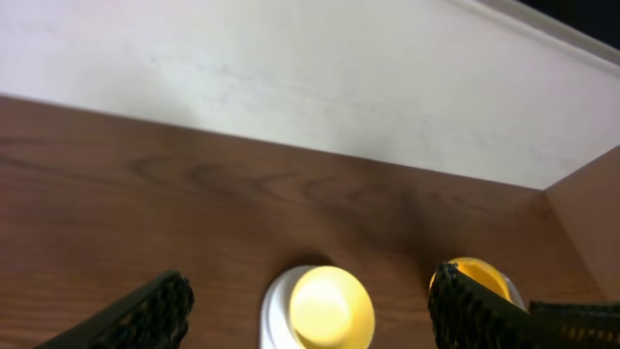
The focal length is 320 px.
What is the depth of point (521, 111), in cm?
66.1
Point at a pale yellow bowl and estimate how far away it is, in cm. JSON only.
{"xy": [332, 313], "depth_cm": 44.7}
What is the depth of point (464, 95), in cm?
60.5
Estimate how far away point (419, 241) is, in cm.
64.6
